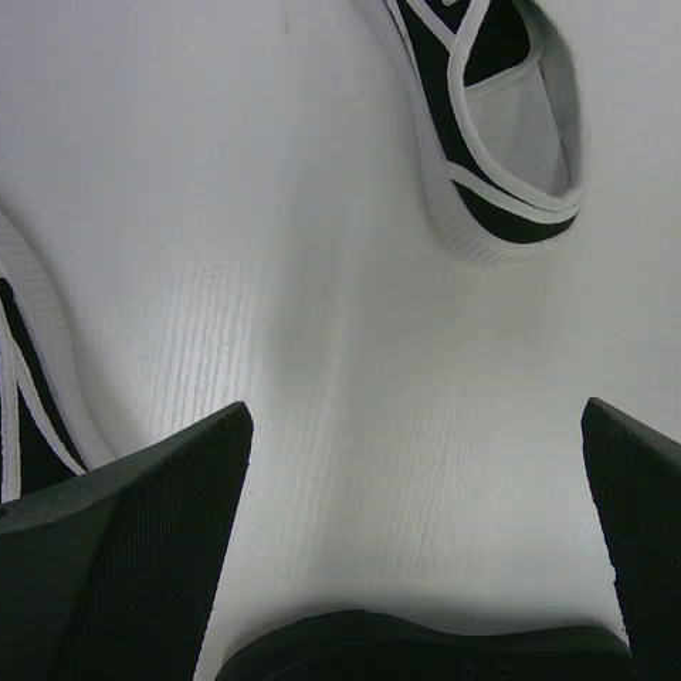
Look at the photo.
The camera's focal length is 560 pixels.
Input: Zoomed in at the bottom of this image and scrolling up, which of the black shoe at pixel (355, 644) or the sneaker at pixel (487, 71) comes into view first?
Output: the black shoe
Input: Turned a quarter turn counterclockwise, would the sneaker at pixel (487, 71) sit above the black shoe at pixel (355, 644) in the picture?
Output: yes
